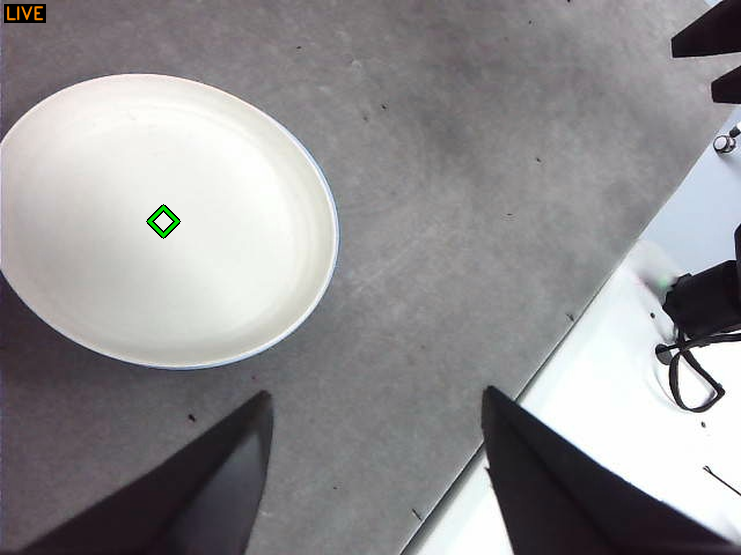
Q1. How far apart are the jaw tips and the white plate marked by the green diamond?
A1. 268 millimetres

